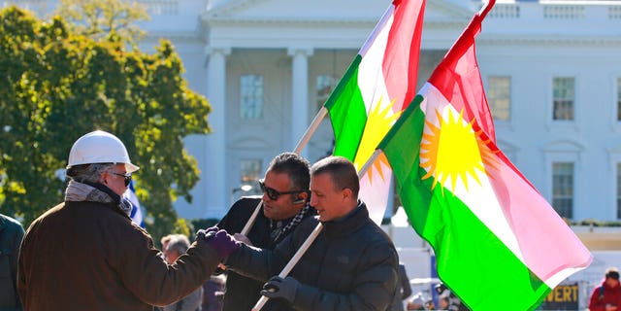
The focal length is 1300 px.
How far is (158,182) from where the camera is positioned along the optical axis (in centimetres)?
2694

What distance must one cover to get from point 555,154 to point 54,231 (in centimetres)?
4884

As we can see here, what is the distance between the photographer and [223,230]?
228 inches

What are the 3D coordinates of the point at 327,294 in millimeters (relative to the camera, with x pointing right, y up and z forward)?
(70, -574, 5352)

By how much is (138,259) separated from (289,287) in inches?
25.5

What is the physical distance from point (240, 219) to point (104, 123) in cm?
1987

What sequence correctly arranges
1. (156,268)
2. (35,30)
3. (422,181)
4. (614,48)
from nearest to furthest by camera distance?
1. (156,268)
2. (422,181)
3. (35,30)
4. (614,48)

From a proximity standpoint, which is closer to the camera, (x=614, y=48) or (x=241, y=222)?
(x=241, y=222)

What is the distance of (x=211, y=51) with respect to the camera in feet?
160

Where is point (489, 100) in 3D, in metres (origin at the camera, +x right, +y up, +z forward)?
(7.24, 2.22, 52.53)

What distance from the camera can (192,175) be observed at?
28.1 meters

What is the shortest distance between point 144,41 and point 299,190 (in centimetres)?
4495

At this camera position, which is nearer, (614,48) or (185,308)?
(185,308)

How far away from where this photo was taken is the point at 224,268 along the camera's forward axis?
243 inches

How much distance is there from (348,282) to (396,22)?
2.57 metres

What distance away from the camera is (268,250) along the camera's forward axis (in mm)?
5996

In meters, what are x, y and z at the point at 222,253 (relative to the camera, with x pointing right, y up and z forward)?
(-0.38, -0.43, 5.69)

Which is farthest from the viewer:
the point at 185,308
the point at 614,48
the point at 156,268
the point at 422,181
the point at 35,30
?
the point at 614,48

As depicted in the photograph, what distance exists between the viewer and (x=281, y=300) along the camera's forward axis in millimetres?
5781

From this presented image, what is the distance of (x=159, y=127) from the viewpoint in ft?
89.9

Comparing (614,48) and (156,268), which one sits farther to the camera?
(614,48)

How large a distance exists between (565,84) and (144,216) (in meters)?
28.2

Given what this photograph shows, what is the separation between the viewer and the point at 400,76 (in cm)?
754
